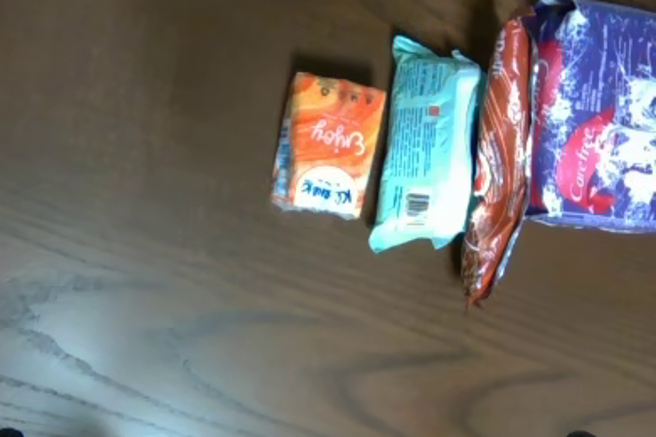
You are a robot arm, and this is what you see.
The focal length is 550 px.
- If the picture were gradually cropped from its right side, which of the purple packet at 628,73 or the orange packet at 332,118 would survive longer?
- The orange packet.
- If I tell someone standing where the camera is to look right of the orange packet at 332,118 to find the purple packet at 628,73, is that correct advice?
- Yes.
